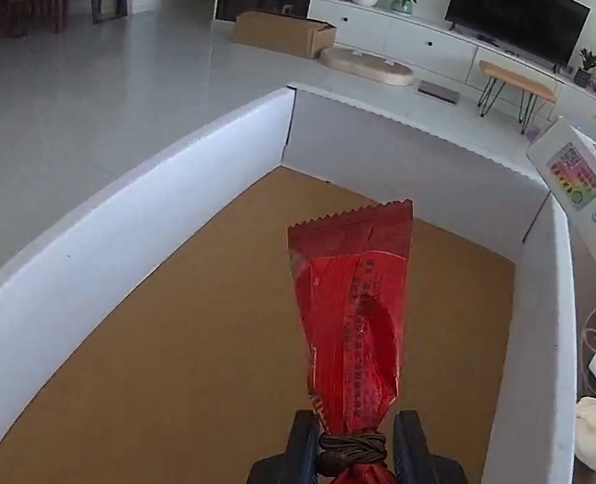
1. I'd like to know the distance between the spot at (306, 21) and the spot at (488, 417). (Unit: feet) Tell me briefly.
Close to 9.2 feet.
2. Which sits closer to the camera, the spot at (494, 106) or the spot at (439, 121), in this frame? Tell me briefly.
The spot at (439, 121), I think.
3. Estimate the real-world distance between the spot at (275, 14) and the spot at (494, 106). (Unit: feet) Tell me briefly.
5.1 feet or so.
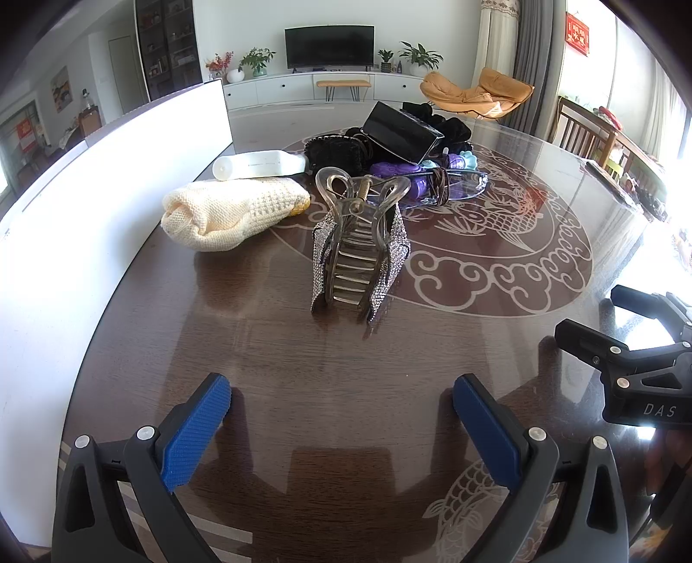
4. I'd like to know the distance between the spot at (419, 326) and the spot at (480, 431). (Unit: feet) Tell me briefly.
Close to 0.2 feet.
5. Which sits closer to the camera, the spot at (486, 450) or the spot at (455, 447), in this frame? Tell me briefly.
The spot at (486, 450), I think.
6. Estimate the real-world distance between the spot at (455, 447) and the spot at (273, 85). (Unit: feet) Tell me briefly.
9.9 feet or so.
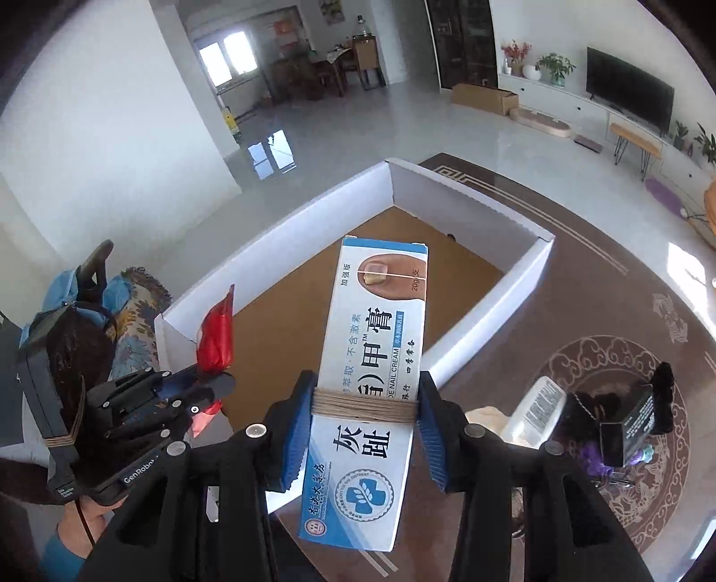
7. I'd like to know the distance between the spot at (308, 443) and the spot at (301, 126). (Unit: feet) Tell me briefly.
Close to 11.3 feet.
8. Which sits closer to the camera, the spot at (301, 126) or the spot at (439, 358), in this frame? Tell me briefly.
The spot at (439, 358), I think.
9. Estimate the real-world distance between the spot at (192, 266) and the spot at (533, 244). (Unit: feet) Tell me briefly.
6.2 feet or so.
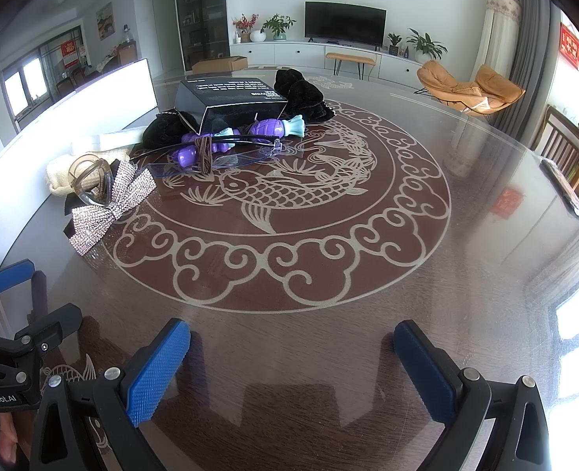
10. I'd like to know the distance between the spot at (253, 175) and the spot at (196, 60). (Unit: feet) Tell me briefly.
Close to 11.8 feet.
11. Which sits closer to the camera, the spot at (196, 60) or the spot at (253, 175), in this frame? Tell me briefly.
The spot at (253, 175), I think.
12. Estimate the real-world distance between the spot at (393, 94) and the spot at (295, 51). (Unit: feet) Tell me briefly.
8.4 feet or so.
